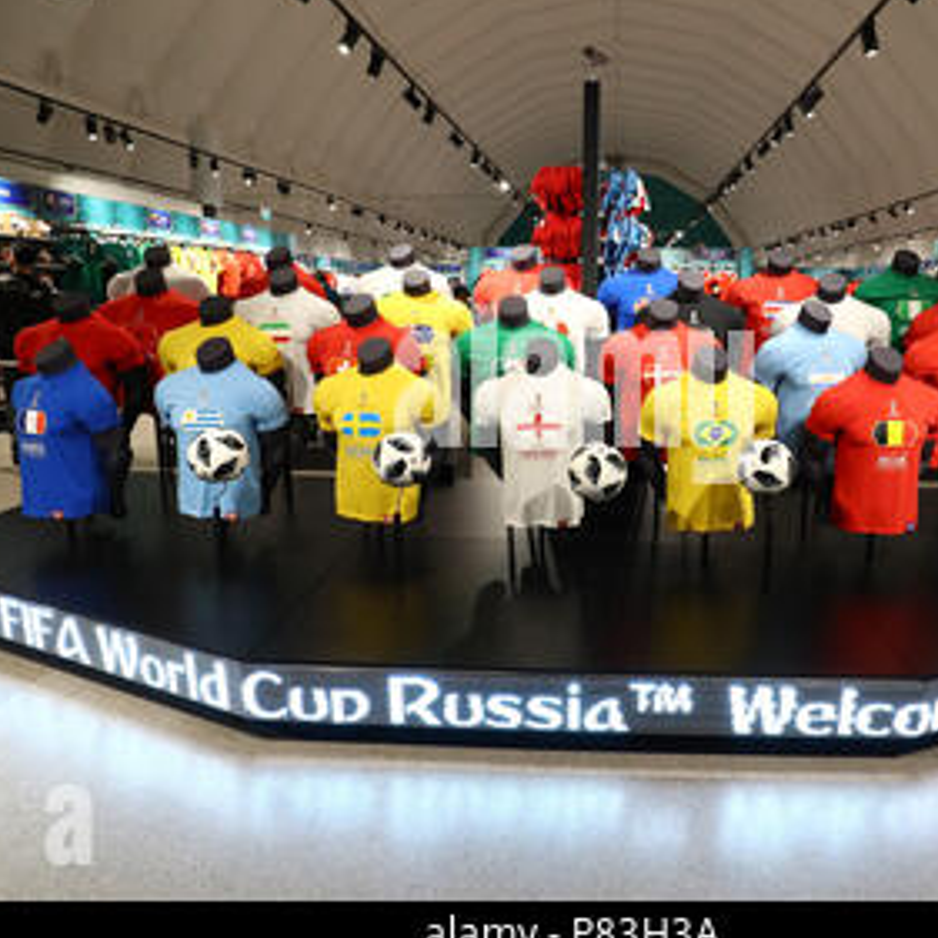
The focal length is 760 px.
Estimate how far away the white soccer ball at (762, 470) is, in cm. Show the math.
Endpoints: (737, 466), (795, 466)
Physical span ≈ 21.4 cm
Span in the image = 795 - 737 = 58 px
Depth = focal length × physical span / span in the image = 760 × 21.4 / 58 = 280.4 cm
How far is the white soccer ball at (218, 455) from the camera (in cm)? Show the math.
Endpoints: (185, 455), (250, 455)
Physical span ≈ 26.0 cm
Span in the image = 250 - 185 = 65 px
Depth = focal length × physical span / span in the image = 760 × 26.0 / 65 = 304.0 cm
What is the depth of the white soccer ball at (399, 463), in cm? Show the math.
Endpoints: (373, 459), (432, 459)
Physical span ≈ 22.5 cm
Span in the image = 432 - 373 = 59 px
Depth = focal length × physical span / span in the image = 760 × 22.5 / 59 = 289.8 cm
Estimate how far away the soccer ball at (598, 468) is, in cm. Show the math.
Endpoints: (598, 441), (598, 503)
Physical span ≈ 23.2 cm
Span in the image = 503 - 441 = 62 px
Depth = focal length × physical span / span in the image = 760 × 23.2 / 62 = 284.4 cm
